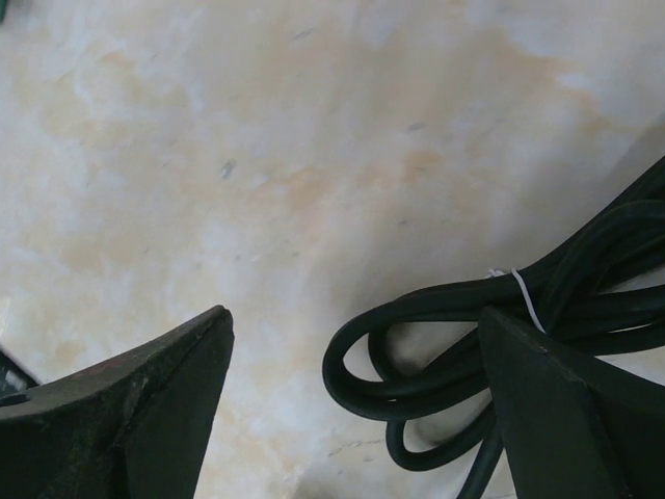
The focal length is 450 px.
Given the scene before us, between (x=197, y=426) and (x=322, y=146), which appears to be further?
(x=322, y=146)

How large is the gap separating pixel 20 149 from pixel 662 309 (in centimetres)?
30.3

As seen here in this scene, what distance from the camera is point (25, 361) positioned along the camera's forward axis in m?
0.267

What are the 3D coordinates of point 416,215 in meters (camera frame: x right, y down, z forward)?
(0.032, -0.013, 0.171)

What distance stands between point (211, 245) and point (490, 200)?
4.89 inches

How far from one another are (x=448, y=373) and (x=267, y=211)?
0.100 metres

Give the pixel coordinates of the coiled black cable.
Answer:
(605, 250)

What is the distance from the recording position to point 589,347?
141 millimetres

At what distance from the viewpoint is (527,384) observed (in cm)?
10.3

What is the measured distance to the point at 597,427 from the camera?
7.2 centimetres

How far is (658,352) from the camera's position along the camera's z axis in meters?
0.142

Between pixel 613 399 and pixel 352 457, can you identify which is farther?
pixel 352 457

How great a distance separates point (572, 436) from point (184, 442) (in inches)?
3.40

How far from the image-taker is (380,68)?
17.1cm

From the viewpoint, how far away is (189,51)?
0.204 m

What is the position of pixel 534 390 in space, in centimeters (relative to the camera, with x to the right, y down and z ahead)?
(4.6, 3.2, 9.9)

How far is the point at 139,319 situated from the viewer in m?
0.231

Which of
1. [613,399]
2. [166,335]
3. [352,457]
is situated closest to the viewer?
[613,399]
